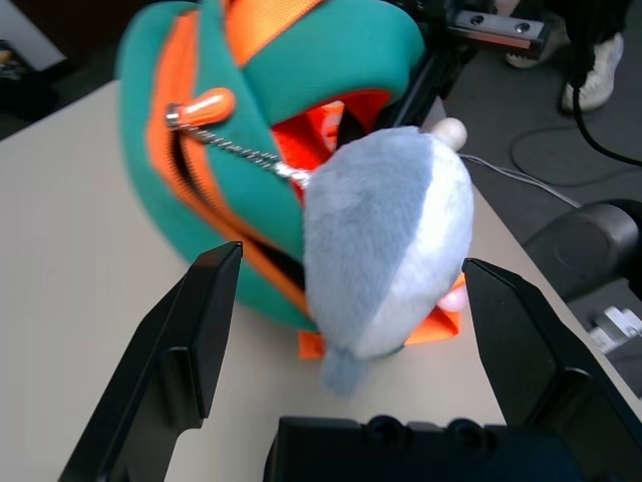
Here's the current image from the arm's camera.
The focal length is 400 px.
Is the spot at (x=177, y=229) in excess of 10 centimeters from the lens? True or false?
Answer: True.
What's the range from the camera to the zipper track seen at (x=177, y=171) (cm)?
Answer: 15.9 centimeters.
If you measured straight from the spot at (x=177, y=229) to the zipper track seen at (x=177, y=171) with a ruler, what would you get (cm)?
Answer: 2.9 centimeters.
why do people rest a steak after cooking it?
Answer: to keep the juices in
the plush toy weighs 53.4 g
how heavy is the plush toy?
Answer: the plush toy weighs 53.4 g.
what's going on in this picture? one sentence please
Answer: a black two-jawed gripper is reaching toward a grey and white plush toy hanging by a chain from a green and orange bag on a pale table.
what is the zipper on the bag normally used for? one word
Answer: closing
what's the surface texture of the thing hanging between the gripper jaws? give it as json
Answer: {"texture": "soft and fuzzy"}
